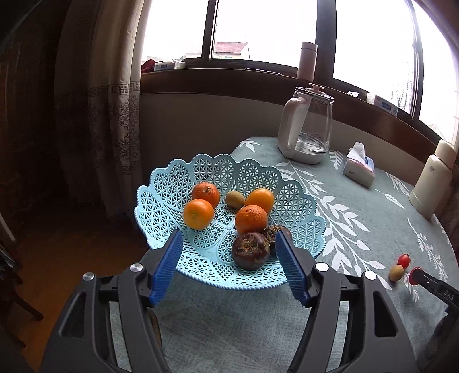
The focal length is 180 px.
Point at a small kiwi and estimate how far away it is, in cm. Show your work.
Pixel: (234, 200)
Edges: (231, 208), (238, 191)
Span in the image = √((238 − 231)² + (208 − 191)²) = 18 px
Actual span ≈ 2.6 cm
Depth = focal length × actual span ÷ span in the image = 180 × 2.6 ÷ 18 = 26.0 cm
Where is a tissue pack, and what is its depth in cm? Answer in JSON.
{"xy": [359, 166], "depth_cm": 36.6}
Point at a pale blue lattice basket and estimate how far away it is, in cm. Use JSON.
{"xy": [161, 200], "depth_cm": 20.9}
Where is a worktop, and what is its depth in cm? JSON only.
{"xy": [358, 207], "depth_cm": 29.2}
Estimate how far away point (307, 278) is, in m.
0.067
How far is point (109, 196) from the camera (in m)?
0.941
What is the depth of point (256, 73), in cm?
54.9
